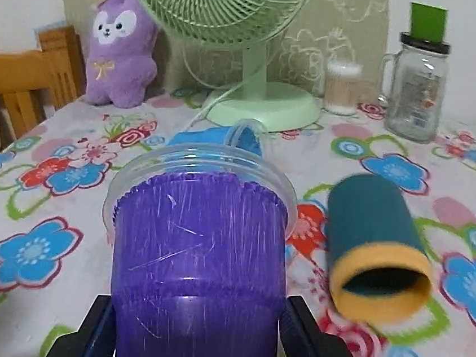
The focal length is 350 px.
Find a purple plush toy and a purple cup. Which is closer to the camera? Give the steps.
Purple plush toy: at (122, 67), depth ≈ 51.1 cm
Purple cup: at (200, 265), depth ≈ 9.5 cm
Depths: 9.5 < 51.1
Closer: purple cup
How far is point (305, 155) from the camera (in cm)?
37.9
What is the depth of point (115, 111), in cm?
53.7
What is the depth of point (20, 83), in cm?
65.8
